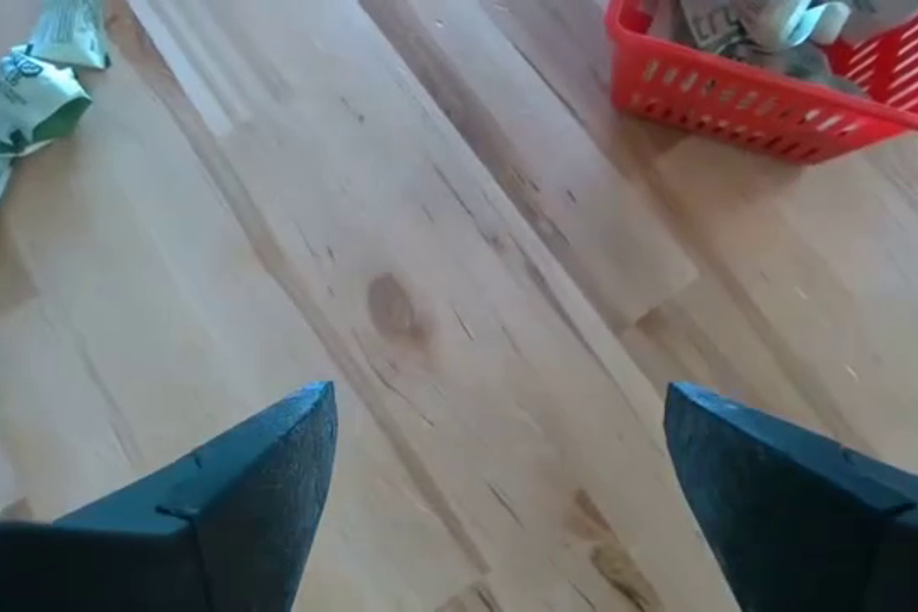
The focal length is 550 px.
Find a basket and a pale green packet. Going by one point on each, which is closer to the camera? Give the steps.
Basket: pixel (697, 92), depth ≈ 19.7 cm
Pale green packet: pixel (41, 96), depth ≈ 22.2 cm
Depths: 19.7 < 22.2
Closer to the camera: basket
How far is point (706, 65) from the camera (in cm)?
17.9
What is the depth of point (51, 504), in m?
0.21
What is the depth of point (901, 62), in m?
0.20
